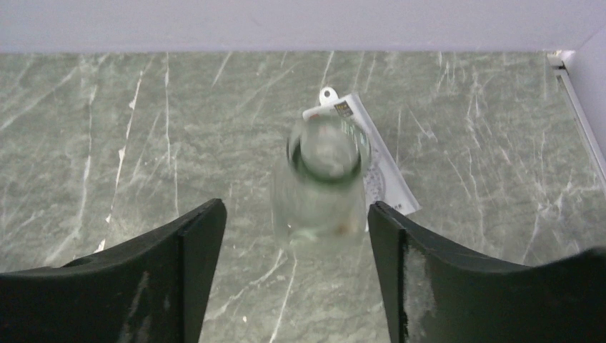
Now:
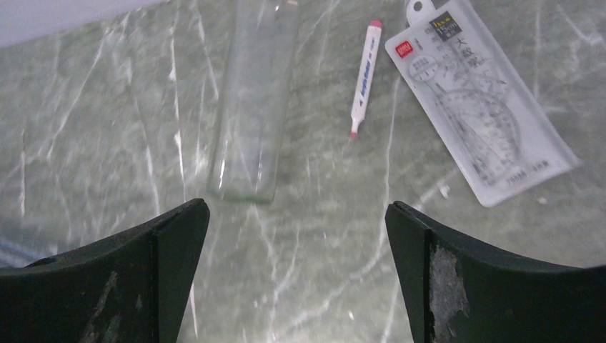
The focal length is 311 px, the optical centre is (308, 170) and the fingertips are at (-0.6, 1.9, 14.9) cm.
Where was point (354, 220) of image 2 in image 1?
[261, 235]
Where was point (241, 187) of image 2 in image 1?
[168, 198]
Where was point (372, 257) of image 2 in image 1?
[271, 267]
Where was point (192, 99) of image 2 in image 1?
[144, 125]
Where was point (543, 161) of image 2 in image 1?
[398, 204]
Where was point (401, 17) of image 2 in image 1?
[316, 98]
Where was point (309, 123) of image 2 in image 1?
[238, 157]
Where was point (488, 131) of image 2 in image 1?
[365, 180]
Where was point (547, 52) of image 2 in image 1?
[404, 137]
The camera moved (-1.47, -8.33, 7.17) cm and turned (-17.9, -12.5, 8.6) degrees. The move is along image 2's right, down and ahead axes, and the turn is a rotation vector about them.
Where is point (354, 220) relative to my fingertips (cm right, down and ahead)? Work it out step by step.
Same point in image 1: (261, 235)
Lens distortion: small
Corrected for the turn = (261, 235) rotated by (17.9, 12.5, -8.6) degrees = (332, 138)
Disparity in y = 138 - 220 = -82 px
Pixels from centre = 138 - 170 = -32 px
Depth = (focal length * move down - pixels from centre * move ahead) / disparity = (311 * (-8.33) - (-32) * 7.17) / (-82) = (-2590.63 - (-229.44)) / (-82) = -2361.19 / (-82) = 28.8 cm
Right of the camera = (x - centre x) * depth / focal length = (354 - 308) * 28.8 / 311 = 4.3 cm
Down from the camera = (y - centre y) * depth / focal length = (220 - 170) * 28.8 / 311 = 4.6 cm
Offset = (right, down, depth) - fingertips = (4.3, 4.6, 28.8) - (-0.6, 1.9, 14.9) = (4.9, 2.7, 13.9) cm
Between the fingers? no
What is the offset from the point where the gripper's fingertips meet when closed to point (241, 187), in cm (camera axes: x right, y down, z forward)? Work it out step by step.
Same point in image 1: (168, 198)
Lens distortion: small
Corrected for the turn = (168, 198) rotated by (17.9, 12.5, -8.6) degrees = (241, 116)
Disparity in y = 116 - 187 = -71 px
Pixels from centre = 116 - 170 = -54 px
Depth = (focal length * move down - pixels from centre * move ahead) / disparity = (311 * (-8.33) - (-54) * 7.17) / (-71) = (-2590.63 - (-387.18)) / (-71) = -2203.45 / (-71) = 31.0 cm
Right of the camera = (x - centre x) * depth / focal length = (241 - 308) * 31.0 / 311 = -6.7 cm
Down from the camera = (y - centre y) * depth / focal length = (187 - 170) * 31.0 / 311 = 1.7 cm
Offset = (right, down, depth) - fingertips = (-6.7, 1.7, 31.0) - (-0.6, 1.9, 14.9) = (-6.1, -0.2, 16.1) cm
Between the fingers? no
